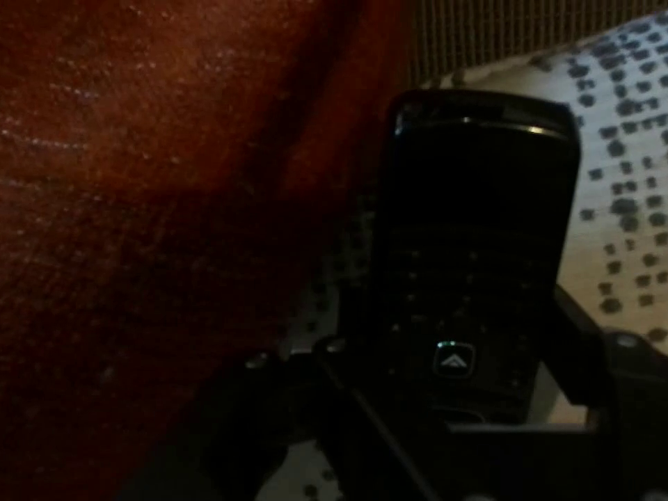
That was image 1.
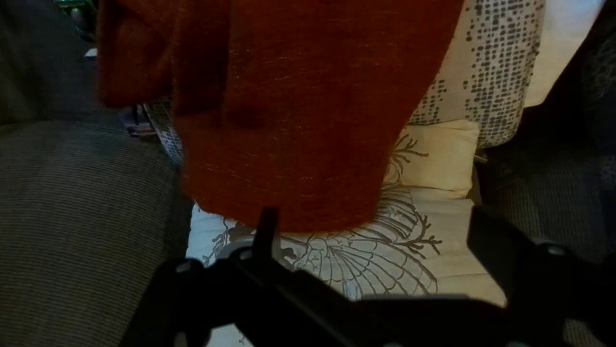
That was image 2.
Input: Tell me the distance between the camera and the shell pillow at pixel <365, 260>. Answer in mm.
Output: around 410 mm
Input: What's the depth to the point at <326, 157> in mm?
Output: around 403 mm
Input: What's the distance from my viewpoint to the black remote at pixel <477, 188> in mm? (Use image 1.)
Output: around 142 mm
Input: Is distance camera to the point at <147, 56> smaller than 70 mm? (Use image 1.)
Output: no
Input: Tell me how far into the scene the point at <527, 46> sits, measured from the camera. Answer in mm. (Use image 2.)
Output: around 434 mm
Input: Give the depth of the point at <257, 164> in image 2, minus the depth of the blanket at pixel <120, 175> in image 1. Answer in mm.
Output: 276 mm
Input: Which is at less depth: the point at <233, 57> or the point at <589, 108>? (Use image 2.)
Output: the point at <233, 57>
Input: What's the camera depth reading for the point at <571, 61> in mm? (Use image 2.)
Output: around 550 mm
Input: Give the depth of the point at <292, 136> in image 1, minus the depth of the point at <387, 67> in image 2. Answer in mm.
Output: -239 mm
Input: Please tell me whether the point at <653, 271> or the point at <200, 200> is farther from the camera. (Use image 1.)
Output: the point at <653, 271>
